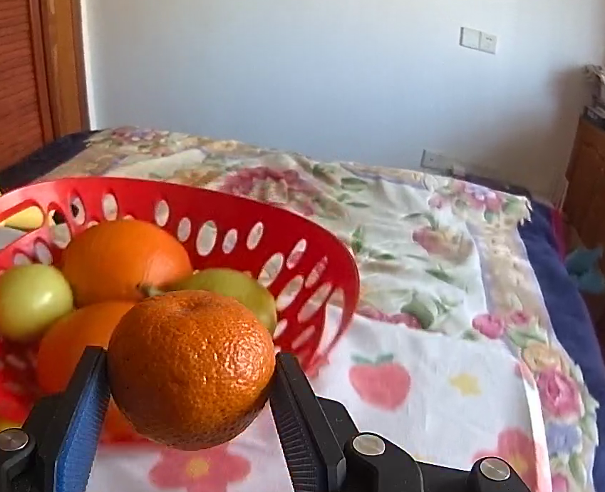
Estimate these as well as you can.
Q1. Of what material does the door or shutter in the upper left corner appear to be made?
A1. It appears to be made of wood.

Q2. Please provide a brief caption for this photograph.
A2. Robotic gripper holding an orange citrus fruit

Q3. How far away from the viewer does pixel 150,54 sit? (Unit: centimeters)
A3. about 195 centimeters

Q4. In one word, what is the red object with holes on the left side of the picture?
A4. Basket

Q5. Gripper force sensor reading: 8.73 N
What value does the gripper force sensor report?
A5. The gripper force sensor reports 8.73 N.

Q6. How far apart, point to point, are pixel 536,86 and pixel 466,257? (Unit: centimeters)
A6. about 125 centimeters

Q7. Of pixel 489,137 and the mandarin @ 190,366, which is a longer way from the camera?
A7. pixel 489,137

